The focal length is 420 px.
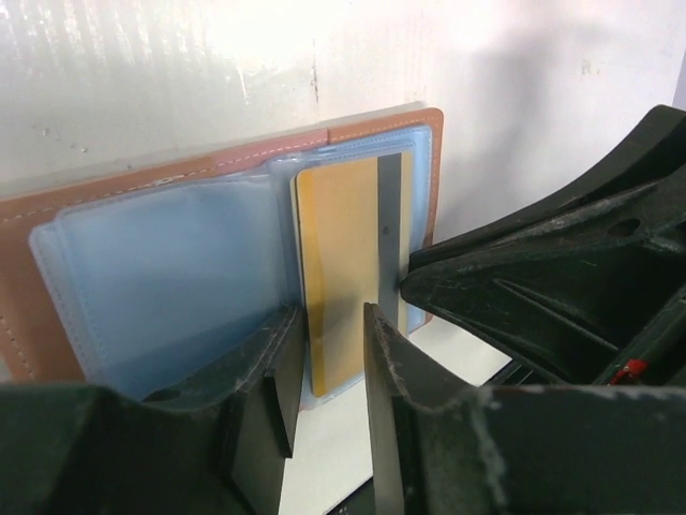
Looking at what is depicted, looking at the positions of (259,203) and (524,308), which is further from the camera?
(524,308)

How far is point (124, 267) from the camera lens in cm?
10.7

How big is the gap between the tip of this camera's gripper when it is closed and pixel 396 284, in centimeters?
3.7

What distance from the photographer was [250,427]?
70 mm

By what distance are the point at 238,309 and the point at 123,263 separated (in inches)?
1.44

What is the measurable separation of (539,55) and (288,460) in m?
0.242

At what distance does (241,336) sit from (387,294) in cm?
6.5

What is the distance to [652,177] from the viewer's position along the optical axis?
0.150 m

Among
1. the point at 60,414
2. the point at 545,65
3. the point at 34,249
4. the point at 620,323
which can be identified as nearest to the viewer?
the point at 60,414

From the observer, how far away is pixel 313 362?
155 millimetres

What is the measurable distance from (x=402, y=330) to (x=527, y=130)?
142 mm

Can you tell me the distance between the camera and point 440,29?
0.169 m

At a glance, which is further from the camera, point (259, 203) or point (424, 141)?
point (424, 141)

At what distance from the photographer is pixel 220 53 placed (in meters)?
0.113

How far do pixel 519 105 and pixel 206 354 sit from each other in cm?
20.5

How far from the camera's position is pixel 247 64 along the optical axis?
119mm

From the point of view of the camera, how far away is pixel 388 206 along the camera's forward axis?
0.521ft

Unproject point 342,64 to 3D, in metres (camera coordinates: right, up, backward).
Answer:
(0.000, 0.066, -0.141)

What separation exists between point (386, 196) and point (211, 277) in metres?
0.069

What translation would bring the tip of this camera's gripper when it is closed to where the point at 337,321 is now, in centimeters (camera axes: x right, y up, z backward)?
(0.3, -0.6, -0.7)

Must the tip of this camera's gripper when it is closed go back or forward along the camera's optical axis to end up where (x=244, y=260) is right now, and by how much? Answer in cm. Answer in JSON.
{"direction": "back", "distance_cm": 2.2}

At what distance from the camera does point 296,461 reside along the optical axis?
175mm

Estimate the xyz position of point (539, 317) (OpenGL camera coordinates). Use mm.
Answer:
(75, -21, -157)

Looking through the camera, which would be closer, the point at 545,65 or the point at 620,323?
the point at 620,323

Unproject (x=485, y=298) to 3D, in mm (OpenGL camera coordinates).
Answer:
(55, -14, -160)

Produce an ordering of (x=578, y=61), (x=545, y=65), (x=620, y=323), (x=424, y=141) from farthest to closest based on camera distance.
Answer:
(x=578, y=61) → (x=545, y=65) → (x=424, y=141) → (x=620, y=323)

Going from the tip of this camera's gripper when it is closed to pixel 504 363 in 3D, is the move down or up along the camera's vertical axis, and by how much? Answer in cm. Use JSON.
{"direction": "down", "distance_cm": 5.9}
